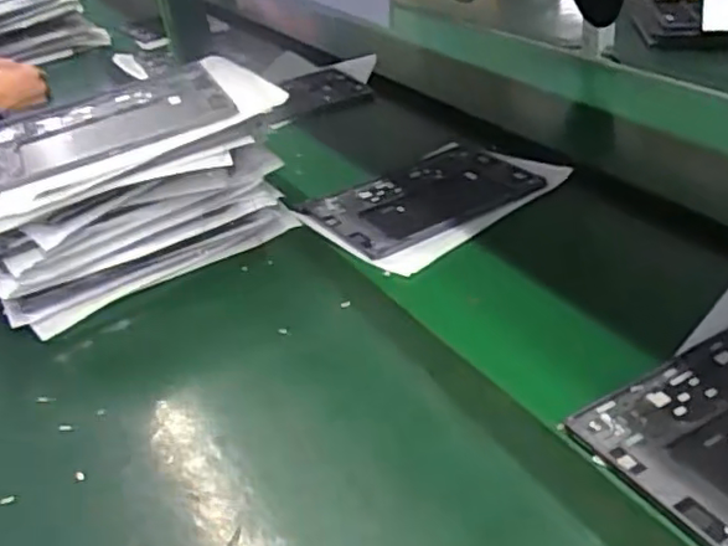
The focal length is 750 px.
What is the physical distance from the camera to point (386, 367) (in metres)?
0.640

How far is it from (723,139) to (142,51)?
1302mm

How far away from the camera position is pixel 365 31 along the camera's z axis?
68.85 inches

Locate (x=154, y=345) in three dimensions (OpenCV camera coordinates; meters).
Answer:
(-0.213, 0.075, 0.776)

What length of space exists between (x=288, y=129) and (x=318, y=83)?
20.1cm

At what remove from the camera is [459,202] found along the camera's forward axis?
0.905 metres

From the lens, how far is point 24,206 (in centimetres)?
73.1

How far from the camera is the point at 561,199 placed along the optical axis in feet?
2.883

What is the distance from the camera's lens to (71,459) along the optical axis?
0.617 metres

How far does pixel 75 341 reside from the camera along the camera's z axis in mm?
795

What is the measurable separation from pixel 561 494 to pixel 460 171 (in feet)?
1.843

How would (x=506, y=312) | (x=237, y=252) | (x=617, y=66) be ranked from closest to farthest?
(x=506, y=312) < (x=237, y=252) < (x=617, y=66)

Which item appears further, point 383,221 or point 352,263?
point 383,221

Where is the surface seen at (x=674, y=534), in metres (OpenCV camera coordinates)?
(0.198, 0.167, 0.454)

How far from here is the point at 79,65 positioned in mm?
1770

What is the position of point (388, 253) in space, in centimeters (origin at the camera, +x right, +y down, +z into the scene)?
(2.8, -2.0, 80.8)

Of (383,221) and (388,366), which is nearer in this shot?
(388,366)

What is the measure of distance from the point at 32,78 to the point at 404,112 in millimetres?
660

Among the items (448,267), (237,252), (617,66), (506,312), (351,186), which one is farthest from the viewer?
(617,66)

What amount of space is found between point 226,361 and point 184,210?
0.186m

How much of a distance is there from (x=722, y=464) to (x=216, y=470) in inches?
14.70

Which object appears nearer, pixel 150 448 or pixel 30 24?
pixel 150 448

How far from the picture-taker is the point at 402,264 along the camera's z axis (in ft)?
2.645
